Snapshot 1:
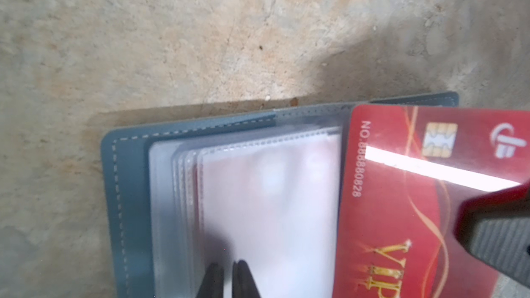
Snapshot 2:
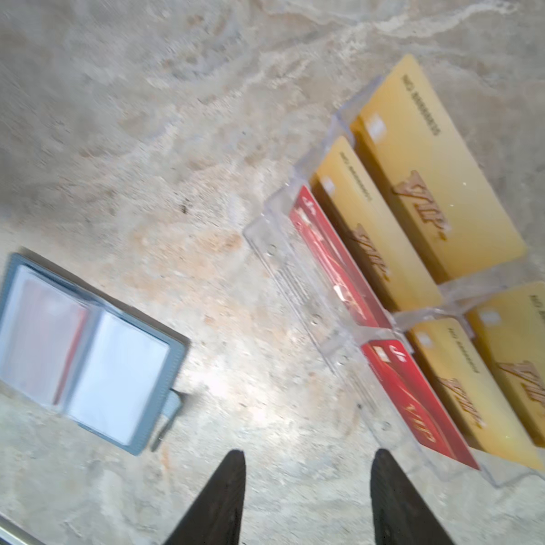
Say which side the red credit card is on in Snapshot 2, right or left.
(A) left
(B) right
B
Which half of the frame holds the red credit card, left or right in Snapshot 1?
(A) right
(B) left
A
